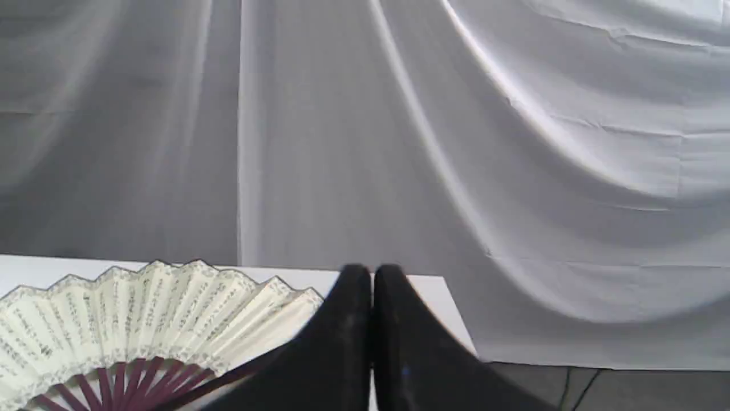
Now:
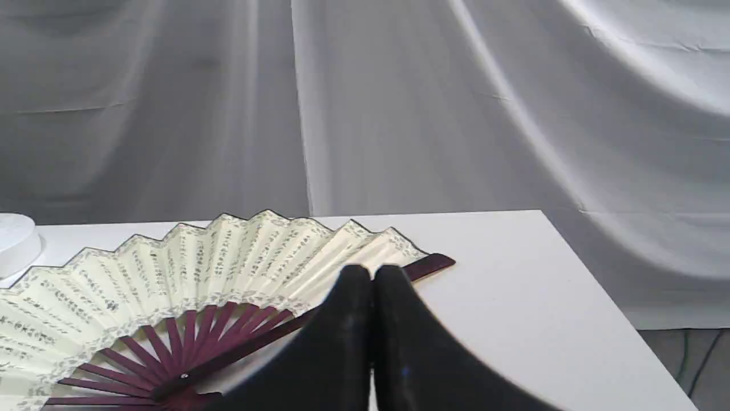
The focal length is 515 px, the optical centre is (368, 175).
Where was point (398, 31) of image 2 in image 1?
[341, 77]
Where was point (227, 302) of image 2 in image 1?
[155, 357]
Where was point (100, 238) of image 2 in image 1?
[33, 275]
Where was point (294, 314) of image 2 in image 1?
[216, 373]
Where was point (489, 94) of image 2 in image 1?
[418, 144]
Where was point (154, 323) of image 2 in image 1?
[85, 372]
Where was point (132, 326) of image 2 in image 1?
[65, 374]
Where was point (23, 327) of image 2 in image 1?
out of view
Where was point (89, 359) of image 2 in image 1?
[24, 405]
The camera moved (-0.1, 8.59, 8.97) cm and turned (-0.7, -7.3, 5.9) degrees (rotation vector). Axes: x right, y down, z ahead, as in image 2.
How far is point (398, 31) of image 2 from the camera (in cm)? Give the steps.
Same point in image 1: (341, 77)
Lens distortion: small
Without the rotation = (341, 77) rotated by (0.7, 7.3, -5.9) degrees = (396, 70)
Parallax in y = 70 - 31 = 39 px
Pixels from centre = 70 - 175 = -105 px
Depth = (focal length · move down - pixels from centre · move ahead) / parallax = (515 · 8.59 - (-105) · 8.97) / 39 = (4423.85 - (-941.85)) / 39 = 5365.7 / 39 = 137.6 cm
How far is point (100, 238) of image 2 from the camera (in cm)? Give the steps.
Same point in image 1: (33, 275)
Lens distortion: small
Without the rotation = (33, 275) rotated by (0.7, 7.3, -5.9) degrees = (131, 290)
Parallax in y = 290 - 238 = 52 px
Pixels from centre = 290 - 175 = 115 px
Depth = (focal length · move down - pixels from centre · move ahead) / parallax = (515 · 8.59 - 115 · 8.97) / 52 = (4423.85 - 1031.55) / 52 = 3392.3 / 52 = 65.2 cm
